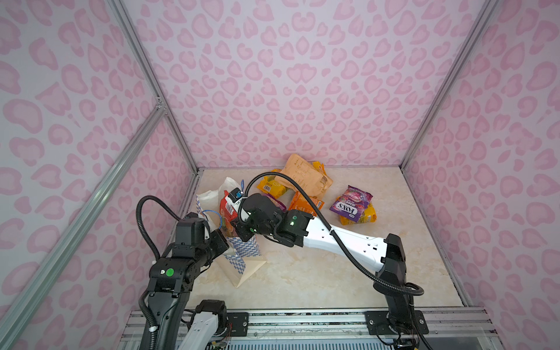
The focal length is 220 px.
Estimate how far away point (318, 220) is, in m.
0.525
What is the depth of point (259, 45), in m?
0.809
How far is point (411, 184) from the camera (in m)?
1.207
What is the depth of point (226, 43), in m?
0.808
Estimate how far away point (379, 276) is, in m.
0.472
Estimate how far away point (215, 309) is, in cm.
64.6
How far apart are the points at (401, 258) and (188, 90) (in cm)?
98.1
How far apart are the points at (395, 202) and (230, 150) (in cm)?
88.7
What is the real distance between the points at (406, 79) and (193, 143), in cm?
102.7
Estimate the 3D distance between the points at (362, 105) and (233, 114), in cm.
59.3
